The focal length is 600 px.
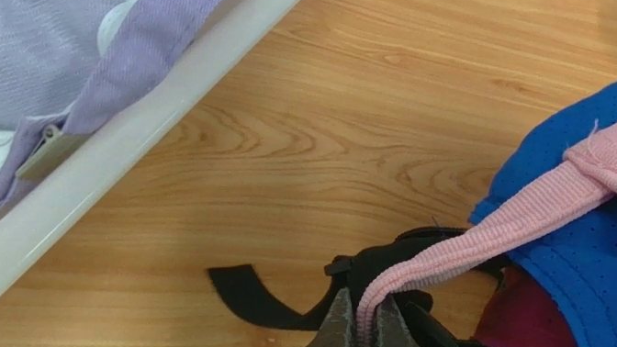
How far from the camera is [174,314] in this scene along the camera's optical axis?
27.0 centimetres

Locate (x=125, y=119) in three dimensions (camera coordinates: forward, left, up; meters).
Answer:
(0.183, 0.053, 0.015)

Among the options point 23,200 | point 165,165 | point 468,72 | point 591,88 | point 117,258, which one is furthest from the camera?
point 591,88

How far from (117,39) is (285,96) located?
15.6 centimetres

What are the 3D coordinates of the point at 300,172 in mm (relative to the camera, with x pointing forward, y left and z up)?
(310, 3, 0)

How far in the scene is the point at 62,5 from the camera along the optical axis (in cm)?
19.4

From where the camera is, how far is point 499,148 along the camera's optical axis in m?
0.353

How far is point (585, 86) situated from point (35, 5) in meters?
0.332

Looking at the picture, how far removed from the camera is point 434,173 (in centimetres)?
33.4

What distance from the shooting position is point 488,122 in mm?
357

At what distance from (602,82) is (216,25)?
0.991 feet

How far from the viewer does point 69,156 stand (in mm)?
181

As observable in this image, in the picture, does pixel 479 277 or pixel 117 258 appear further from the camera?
pixel 479 277

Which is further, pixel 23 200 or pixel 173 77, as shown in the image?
pixel 173 77

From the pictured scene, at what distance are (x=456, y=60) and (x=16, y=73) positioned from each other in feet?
0.820

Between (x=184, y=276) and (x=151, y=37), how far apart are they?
0.135 meters

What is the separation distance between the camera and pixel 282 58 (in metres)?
0.328

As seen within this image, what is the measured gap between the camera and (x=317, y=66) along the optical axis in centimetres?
33.3

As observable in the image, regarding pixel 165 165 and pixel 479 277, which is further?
pixel 479 277

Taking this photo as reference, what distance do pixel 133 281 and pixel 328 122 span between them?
128mm

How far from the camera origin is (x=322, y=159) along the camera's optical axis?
316 millimetres

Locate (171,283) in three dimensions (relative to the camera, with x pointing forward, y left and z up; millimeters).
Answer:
(275, 62, -50)

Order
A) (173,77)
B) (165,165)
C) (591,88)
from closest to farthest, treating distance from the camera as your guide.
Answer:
(173,77) < (165,165) < (591,88)
